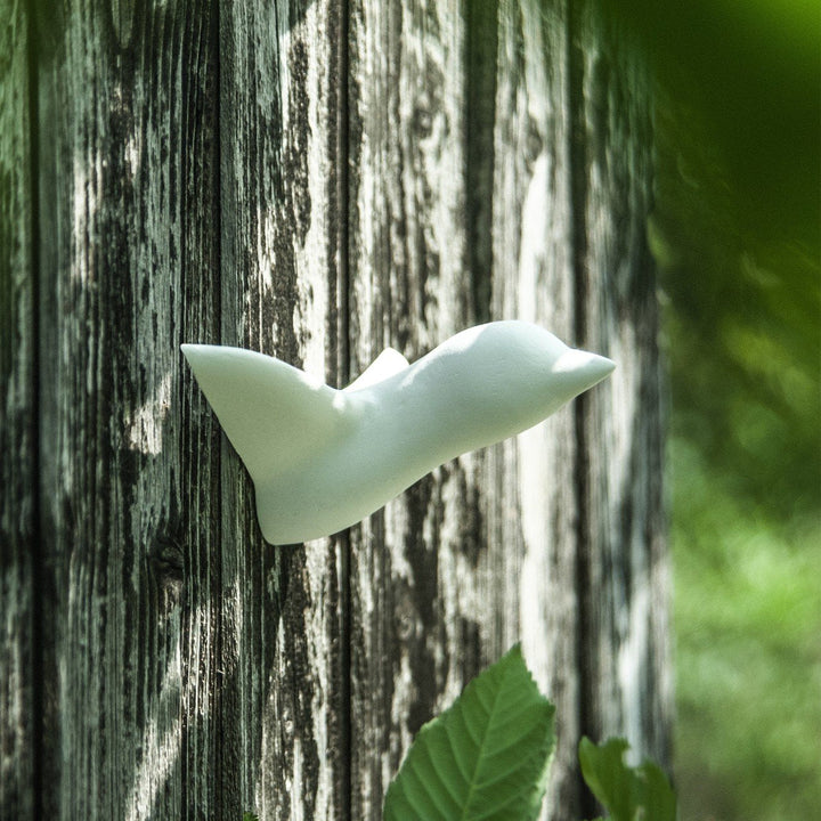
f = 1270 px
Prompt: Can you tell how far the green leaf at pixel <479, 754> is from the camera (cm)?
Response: 42 cm.

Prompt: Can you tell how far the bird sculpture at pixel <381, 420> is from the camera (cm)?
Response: 43 cm.

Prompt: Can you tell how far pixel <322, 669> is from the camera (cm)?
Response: 45 cm.

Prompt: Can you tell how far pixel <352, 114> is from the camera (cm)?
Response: 46 cm.

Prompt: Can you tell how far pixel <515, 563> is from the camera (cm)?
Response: 53 cm.

